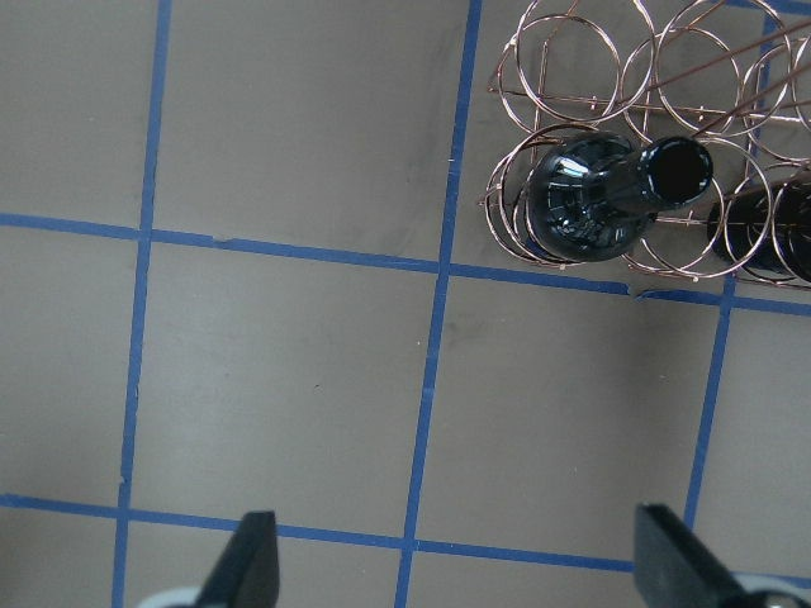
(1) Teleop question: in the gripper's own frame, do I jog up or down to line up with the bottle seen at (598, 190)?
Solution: It's up in the gripper's frame.
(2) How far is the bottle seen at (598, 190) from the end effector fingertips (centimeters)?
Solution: About 18.5 cm straight-line.
